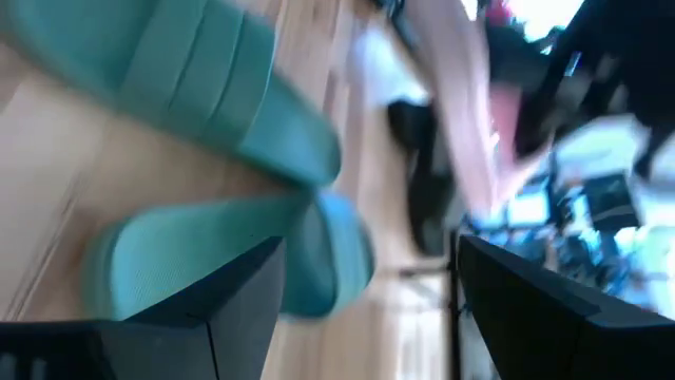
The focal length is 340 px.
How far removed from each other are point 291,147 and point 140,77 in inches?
5.30

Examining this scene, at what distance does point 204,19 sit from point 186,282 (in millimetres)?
161

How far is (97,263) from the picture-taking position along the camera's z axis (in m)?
0.161

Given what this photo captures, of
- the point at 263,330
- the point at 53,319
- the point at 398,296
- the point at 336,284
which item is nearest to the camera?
the point at 263,330

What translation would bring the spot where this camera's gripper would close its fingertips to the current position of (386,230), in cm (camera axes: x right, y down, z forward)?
(4.9, 3.4, 36.4)

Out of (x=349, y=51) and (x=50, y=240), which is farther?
(x=349, y=51)

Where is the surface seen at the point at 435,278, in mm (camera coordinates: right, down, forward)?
(159, 149, 591)

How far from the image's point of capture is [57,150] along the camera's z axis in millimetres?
181

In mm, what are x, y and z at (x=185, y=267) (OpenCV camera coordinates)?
(-95, 45, 203)

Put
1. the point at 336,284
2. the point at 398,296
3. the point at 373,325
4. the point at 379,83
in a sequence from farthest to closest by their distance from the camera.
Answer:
1. the point at 379,83
2. the point at 398,296
3. the point at 373,325
4. the point at 336,284

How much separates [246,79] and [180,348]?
204 millimetres

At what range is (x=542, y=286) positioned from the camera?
0.230ft

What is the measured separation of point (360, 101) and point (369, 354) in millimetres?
322

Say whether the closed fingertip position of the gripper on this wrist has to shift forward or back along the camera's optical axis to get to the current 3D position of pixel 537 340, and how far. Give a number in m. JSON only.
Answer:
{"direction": "back", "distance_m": 0.040}

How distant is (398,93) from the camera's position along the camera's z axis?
1.961ft

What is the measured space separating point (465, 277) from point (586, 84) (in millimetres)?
202

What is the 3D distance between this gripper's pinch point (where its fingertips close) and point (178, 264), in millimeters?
143

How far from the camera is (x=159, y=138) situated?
0.752 feet

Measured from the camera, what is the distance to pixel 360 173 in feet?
1.446

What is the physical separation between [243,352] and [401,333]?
0.427 metres

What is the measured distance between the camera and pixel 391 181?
0.514 meters

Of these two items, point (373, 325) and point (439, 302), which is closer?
point (373, 325)

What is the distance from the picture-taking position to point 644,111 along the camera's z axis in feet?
0.691

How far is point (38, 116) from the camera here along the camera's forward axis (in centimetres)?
17.7

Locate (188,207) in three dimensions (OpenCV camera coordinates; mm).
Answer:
(-95, 9, 207)

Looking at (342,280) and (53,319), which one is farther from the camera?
(342,280)

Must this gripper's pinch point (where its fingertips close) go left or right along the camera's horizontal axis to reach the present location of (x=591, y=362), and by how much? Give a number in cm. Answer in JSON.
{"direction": "right", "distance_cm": 3.1}
